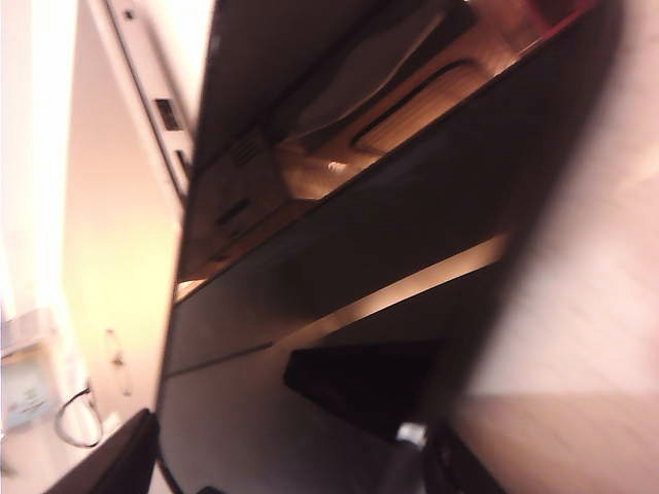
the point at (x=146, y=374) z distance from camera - 21.7 cm
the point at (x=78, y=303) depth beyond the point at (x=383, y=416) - 23.6 cm
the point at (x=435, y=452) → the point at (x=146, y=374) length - 16.6 cm
